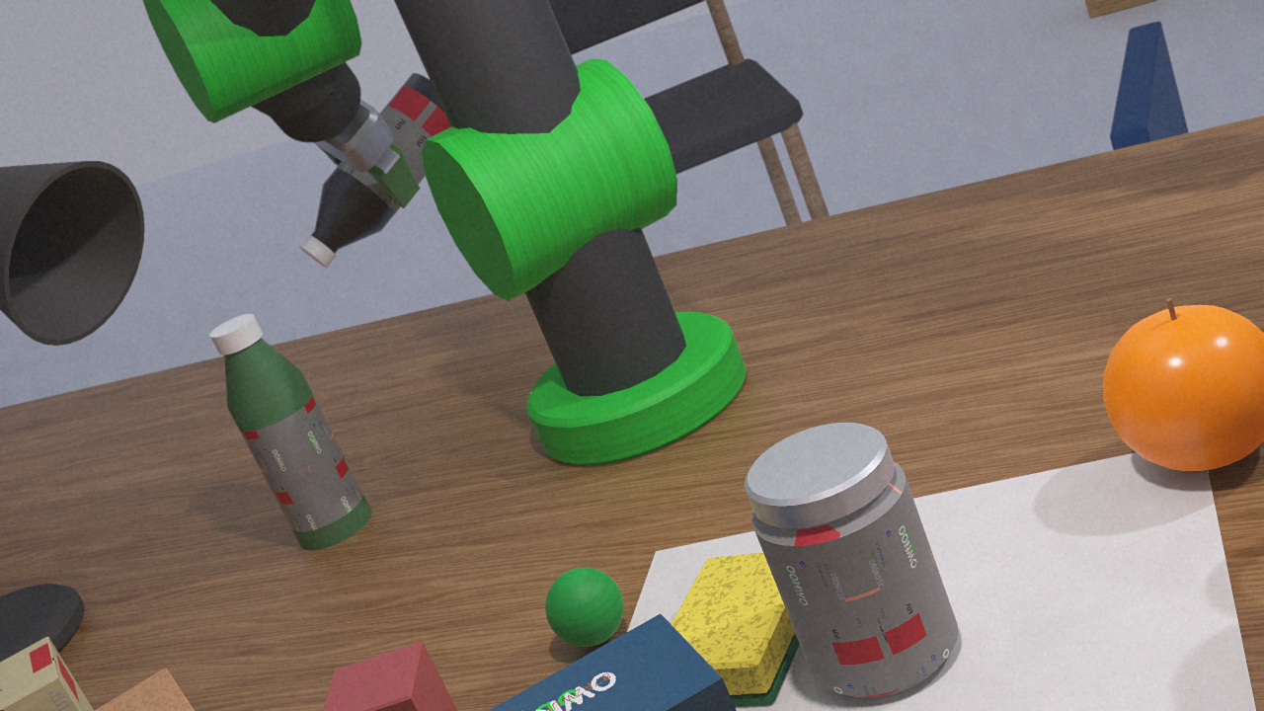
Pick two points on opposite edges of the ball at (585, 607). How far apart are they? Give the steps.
True span ≈ 3.9 cm
Edges: (545, 607), (623, 607)
Apparent span = 623 - 545 = 78 px
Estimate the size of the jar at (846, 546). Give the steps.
True span ≈ 11.7 cm
Edges: (801, 432), (903, 689)
Apparent span = √((903 - 801)² + (689 - 432)²) = 277 px
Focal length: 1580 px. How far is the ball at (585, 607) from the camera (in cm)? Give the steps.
Distance from the camera = focal length · true span / apparent span = 1580 · 3.9 / 78 = 79.0 cm
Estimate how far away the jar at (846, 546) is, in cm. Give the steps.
Distance from the camera = focal length · true span / apparent span = 1580 · 11.7 / 277 = 66.7 cm
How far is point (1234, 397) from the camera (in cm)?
69.8
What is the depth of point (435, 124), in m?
1.359
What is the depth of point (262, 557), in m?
1.055
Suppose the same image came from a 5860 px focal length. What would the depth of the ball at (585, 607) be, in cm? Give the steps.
Distance from the camera = focal length · true span / apparent span = 5860 · 3.9 / 78 = 293.0 cm
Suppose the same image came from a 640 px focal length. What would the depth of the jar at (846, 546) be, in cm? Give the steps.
Distance from the camera = focal length · true span / apparent span = 640 · 11.7 / 277 = 27.0 cm
